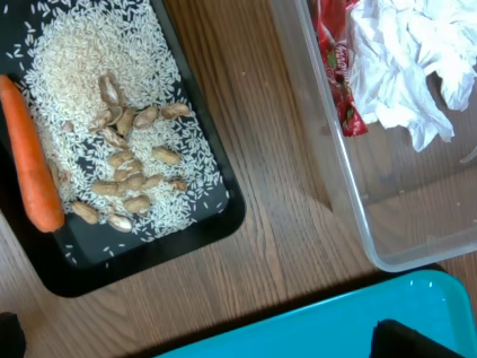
Someone behind the camera has a finger on the carrot. Should I tell them to slide it left or right to reach the red wrapper?
Answer: Right
If a laser pointer's dot moved from the rice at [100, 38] to the red wrapper on a screen displaying this picture, would it travel left or right?
Answer: Right
Picture a shutter sliding down over the image from the top. Which gets covered first: the rice or the carrot?
Answer: The rice
